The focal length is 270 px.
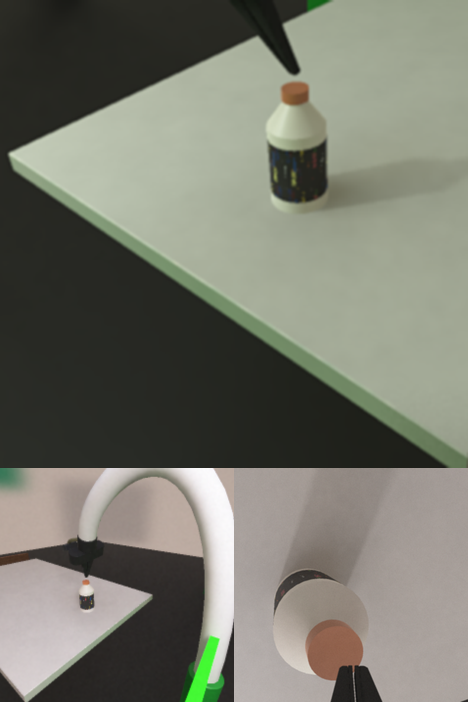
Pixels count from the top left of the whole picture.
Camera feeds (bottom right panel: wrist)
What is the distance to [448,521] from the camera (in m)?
0.31

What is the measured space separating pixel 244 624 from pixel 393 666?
17.1 centimetres

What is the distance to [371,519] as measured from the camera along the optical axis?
28.4 cm

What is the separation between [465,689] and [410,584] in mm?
157

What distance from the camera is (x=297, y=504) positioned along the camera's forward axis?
0.859 ft

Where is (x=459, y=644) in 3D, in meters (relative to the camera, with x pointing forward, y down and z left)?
(0.335, 0.071, -0.130)

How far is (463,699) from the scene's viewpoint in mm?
349

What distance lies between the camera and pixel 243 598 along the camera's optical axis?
261 millimetres

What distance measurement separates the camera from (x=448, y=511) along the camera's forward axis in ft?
1.00

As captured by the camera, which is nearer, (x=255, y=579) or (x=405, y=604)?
(x=255, y=579)

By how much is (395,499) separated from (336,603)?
166mm

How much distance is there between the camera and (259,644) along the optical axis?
27.2cm

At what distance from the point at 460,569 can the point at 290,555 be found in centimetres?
19.4

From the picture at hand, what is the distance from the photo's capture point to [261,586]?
0.865 feet

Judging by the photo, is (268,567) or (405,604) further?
(405,604)

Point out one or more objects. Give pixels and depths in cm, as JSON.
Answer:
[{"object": "bottle", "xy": [319, 623], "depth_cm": 15.1}]

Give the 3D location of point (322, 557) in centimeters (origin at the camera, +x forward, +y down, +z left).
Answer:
(27.6, -2.9, 2.9)
